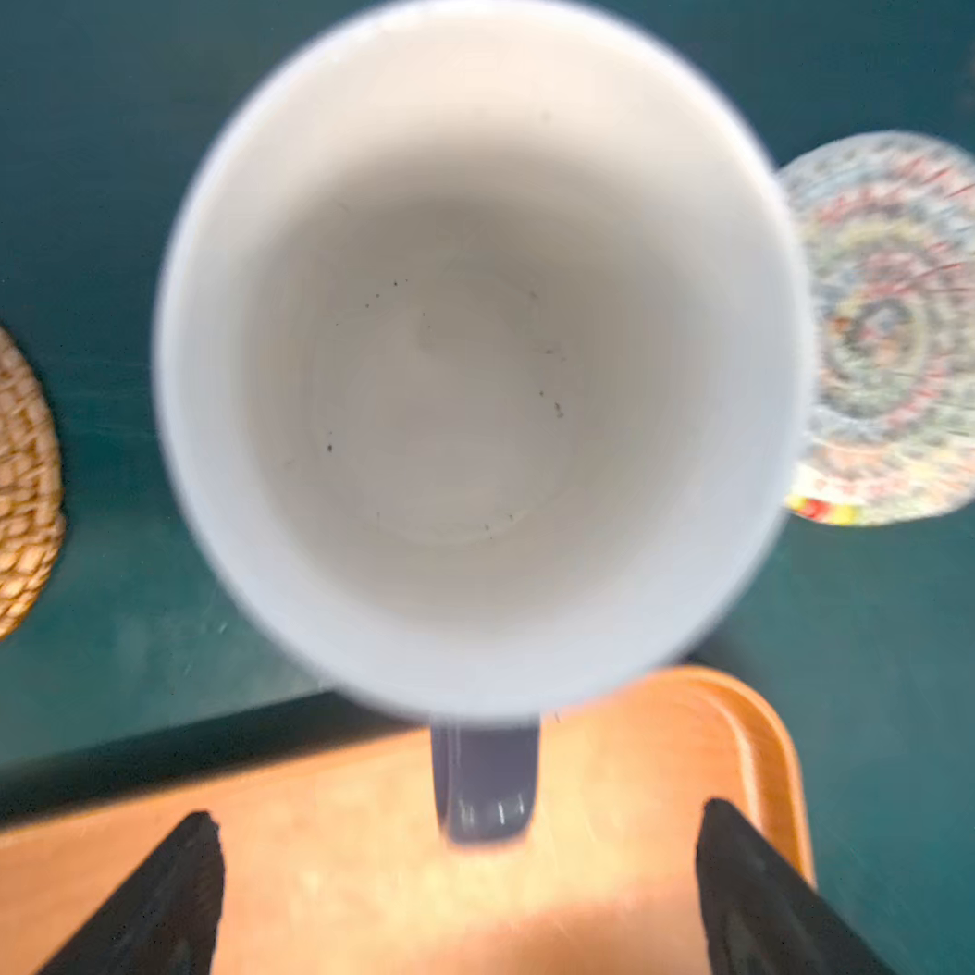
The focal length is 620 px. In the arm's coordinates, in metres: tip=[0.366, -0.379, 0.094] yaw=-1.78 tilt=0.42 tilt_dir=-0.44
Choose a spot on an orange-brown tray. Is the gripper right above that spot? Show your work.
Orange-brown tray: pixel (351, 892)
Going straight down, the gripper lands at: (418, 651)
Error right in the picture ~ -0.019 m
Error up in the picture ~ -0.063 m
Picture right, in the arm's axes = (cos(yaw), sin(yaw)) = (cos(-1.78), sin(-1.78)) = (-0.208, -0.978)
Picture up, in the arm's axes = (-sin(yaw), cos(yaw)) = (0.978, -0.208)
Move = error right * picture right + error up * picture up = -0.019 * (-0.208, -0.978) + (-0.063) * (0.978, -0.208) = (-0.058, 0.032) m
Goal = tip + move = (0.366, -0.379) + (-0.058, 0.032) = (0.308, -0.347) m
Distance to move = sqrt((-0.058)**2 + 0.032**2) = 0.066 m
Lined up (within 0.02 m)? 0.066 >= 0.02, so no
